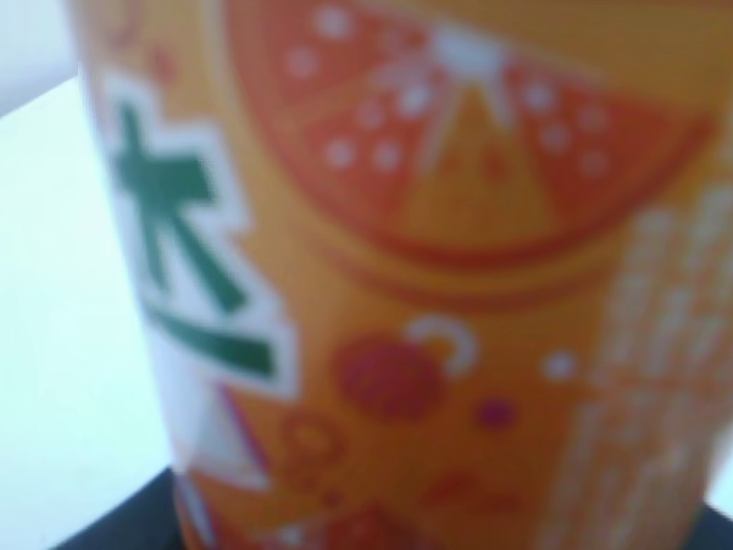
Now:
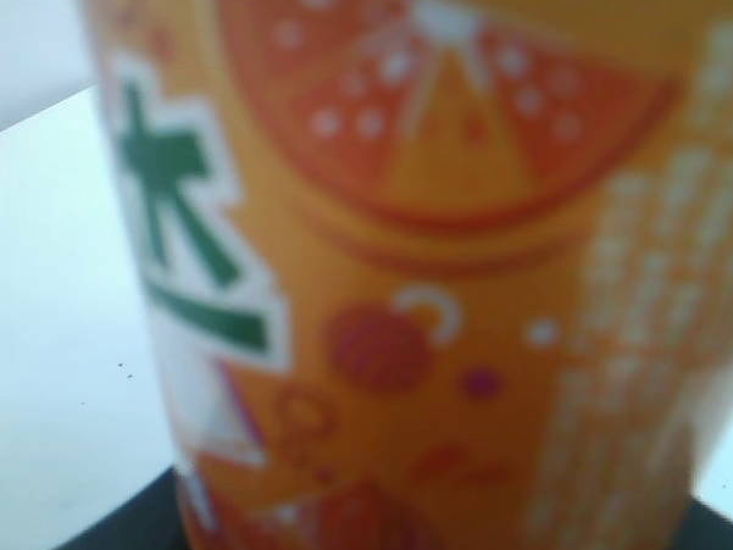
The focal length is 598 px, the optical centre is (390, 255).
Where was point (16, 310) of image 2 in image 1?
[65, 286]
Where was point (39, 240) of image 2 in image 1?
[78, 225]
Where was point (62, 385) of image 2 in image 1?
[111, 348]
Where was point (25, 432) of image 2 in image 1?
[84, 384]
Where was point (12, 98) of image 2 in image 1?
[40, 89]
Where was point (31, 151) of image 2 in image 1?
[62, 142]
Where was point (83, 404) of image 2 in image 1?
[129, 363]
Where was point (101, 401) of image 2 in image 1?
[144, 361]
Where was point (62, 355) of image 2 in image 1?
[108, 323]
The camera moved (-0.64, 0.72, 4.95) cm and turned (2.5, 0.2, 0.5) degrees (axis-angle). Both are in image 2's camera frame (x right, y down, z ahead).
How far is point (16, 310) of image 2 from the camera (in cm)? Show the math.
In image 1: (65, 286)
Lens distortion: small
Corrected for the turn = (65, 286) rotated by (-2.5, -0.2, -0.5) degrees = (62, 315)
Disparity in x = 62 - 16 = 46 px
Pixels from centre = 62 - 390 = -328 px
Depth = (focal length × move right - pixels from centre × move ahead) / disparity = (598 × (-0.64) - (-328) × 4.95) / 46 = (-382.72 - (-1623.6)) / 46 = 1240.88 / 46 = 27.0 cm
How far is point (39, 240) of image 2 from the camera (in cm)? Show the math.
In image 1: (78, 225)
Lens distortion: small
Corrected for the turn = (78, 225) rotated by (-2.5, -0.2, -0.5) degrees = (76, 254)
Disparity in x = 76 - 39 = 37 px
Pixels from centre = 76 - 390 = -314 px
Depth = (focal length × move right - pixels from centre × move ahead) / disparity = (598 × (-0.64) - (-314) × 4.95) / 37 = (-382.72 - (-1554.3)) / 37 = 1171.58 / 37 = 31.7 cm
